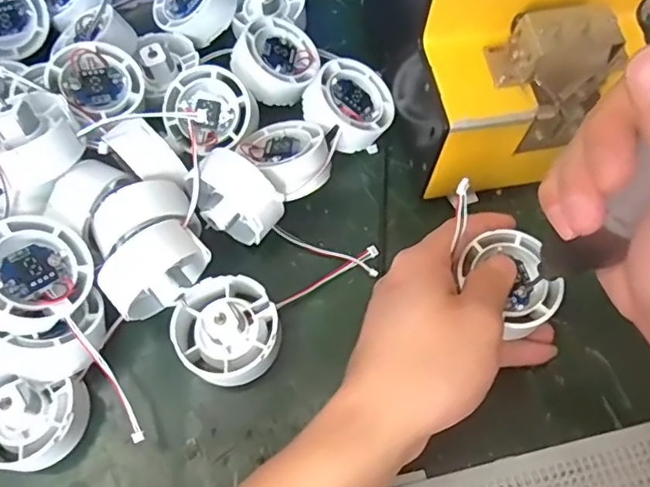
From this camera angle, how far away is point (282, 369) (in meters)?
0.305

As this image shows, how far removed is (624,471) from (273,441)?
0.577ft

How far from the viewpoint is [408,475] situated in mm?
280

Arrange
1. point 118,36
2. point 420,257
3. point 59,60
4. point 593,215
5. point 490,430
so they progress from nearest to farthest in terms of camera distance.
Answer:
point 593,215 < point 420,257 < point 490,430 < point 59,60 < point 118,36

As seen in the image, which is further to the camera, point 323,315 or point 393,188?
point 393,188

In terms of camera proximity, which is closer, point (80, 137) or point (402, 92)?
point (80, 137)

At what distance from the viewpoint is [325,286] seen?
327mm

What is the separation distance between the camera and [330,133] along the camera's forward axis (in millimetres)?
338

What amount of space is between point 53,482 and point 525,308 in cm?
25.2

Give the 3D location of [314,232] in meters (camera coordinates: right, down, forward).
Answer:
(-0.006, -0.007, 0.343)

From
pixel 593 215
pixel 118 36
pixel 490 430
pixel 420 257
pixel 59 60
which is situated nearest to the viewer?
pixel 593 215

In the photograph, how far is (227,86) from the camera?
0.344 meters

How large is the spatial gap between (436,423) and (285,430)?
3.83 inches

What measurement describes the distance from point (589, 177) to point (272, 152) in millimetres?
180

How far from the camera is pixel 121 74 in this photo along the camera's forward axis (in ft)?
1.114

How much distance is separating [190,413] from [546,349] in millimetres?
189

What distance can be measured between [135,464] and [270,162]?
0.563ft

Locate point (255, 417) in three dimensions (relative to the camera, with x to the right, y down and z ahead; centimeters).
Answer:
(-3.6, 9.0, 29.2)

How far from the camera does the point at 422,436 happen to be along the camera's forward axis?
8.86 inches

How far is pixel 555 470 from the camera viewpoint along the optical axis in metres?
0.283

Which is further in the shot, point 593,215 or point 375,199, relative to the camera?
point 375,199

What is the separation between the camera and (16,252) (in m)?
0.271

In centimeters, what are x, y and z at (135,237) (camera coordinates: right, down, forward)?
(-9.8, -0.3, 29.4)
